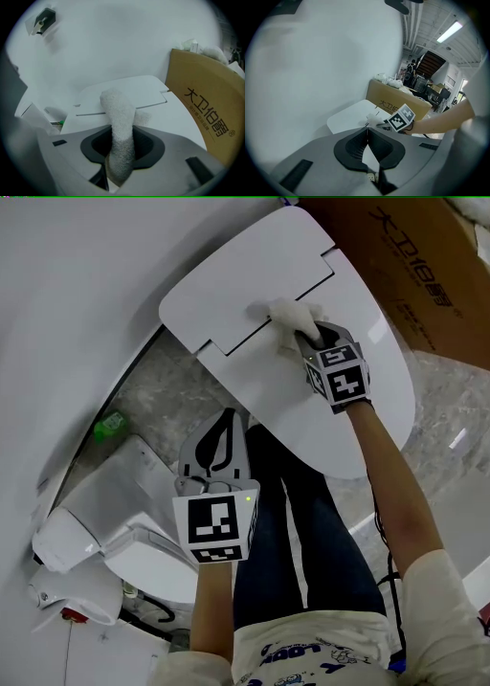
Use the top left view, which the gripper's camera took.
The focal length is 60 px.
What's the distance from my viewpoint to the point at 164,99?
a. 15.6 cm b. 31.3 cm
a
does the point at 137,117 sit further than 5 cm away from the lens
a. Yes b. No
a
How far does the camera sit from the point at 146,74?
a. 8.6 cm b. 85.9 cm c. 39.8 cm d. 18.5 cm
c
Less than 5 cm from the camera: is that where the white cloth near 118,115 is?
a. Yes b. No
b
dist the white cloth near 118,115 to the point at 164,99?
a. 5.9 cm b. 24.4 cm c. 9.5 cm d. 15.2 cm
d
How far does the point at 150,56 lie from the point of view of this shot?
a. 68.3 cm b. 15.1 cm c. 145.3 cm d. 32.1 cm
d
